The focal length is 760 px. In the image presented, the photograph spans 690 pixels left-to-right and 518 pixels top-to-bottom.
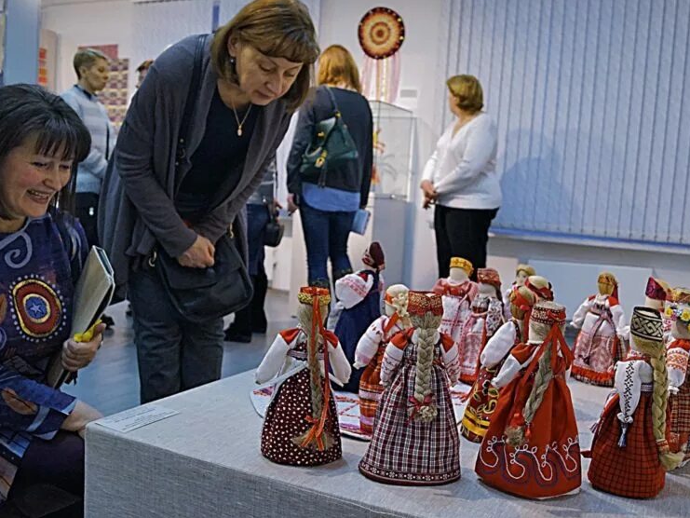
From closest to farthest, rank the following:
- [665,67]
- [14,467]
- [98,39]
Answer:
[14,467] < [665,67] < [98,39]

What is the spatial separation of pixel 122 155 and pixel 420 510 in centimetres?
121

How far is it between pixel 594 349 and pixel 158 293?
117 centimetres

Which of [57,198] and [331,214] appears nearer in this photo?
[57,198]

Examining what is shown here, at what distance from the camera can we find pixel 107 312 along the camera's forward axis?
16.9 feet

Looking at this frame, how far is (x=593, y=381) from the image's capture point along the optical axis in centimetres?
196

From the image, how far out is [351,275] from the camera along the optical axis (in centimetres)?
178

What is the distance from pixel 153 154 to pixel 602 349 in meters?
1.26

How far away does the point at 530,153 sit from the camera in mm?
5694

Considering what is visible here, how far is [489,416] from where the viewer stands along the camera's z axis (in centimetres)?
147

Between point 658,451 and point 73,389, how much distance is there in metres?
2.73

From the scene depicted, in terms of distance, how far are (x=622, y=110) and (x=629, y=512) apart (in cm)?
468

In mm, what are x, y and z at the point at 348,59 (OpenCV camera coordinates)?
(22, -1090, 4151)

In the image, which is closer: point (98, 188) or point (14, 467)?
point (14, 467)

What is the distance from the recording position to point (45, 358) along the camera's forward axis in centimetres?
174

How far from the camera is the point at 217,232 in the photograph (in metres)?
2.09

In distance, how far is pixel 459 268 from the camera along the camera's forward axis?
2.01 meters

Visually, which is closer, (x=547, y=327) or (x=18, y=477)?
(x=547, y=327)

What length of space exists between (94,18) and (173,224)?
6690 mm

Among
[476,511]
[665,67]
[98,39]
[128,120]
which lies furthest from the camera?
[98,39]

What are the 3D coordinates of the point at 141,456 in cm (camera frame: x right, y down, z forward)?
(-36, 35, 135)

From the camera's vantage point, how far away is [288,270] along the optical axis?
7.02m

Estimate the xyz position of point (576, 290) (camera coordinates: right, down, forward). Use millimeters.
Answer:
(1700, 229, 5485)
